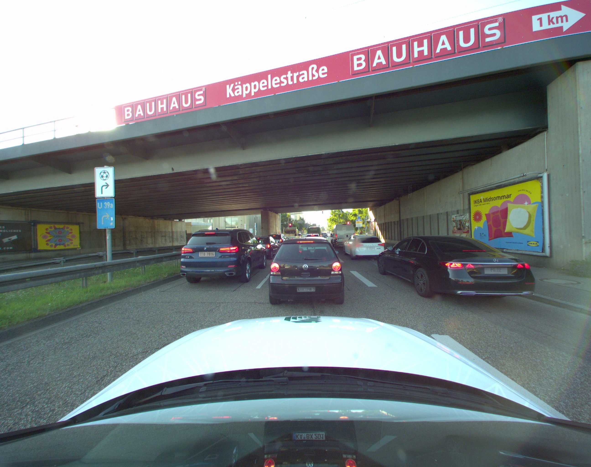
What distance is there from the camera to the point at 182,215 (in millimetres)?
35856

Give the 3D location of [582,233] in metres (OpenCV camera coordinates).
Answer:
(8.25, 0.03, 6.46)

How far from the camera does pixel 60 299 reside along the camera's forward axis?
4.69m

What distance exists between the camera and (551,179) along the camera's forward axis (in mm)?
7188

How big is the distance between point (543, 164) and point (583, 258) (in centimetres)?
319

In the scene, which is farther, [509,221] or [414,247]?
[509,221]

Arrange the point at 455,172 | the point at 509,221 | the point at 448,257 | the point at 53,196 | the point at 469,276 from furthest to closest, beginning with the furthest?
1. the point at 53,196
2. the point at 455,172
3. the point at 509,221
4. the point at 448,257
5. the point at 469,276

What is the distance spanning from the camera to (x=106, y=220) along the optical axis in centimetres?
2773

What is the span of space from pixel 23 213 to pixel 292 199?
969 inches

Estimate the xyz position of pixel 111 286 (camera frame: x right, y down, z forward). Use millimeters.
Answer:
(-5076, 1453, 5954)

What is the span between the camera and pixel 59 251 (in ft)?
74.5

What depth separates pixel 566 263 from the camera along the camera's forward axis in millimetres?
6579

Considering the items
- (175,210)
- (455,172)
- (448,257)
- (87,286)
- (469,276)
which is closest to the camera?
(469,276)

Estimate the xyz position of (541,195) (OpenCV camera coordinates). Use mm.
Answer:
(8140, -1235, 7449)

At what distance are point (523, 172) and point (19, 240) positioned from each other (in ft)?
116

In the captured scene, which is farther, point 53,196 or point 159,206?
point 159,206

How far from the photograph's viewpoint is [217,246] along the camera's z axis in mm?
6350

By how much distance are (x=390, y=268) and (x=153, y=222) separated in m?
38.8

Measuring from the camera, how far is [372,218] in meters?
32.0

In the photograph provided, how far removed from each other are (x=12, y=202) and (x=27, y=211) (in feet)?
7.50

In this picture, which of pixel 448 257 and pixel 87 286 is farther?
pixel 87 286

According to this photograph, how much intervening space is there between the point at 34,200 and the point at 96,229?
29.7ft

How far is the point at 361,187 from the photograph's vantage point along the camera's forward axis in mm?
17919
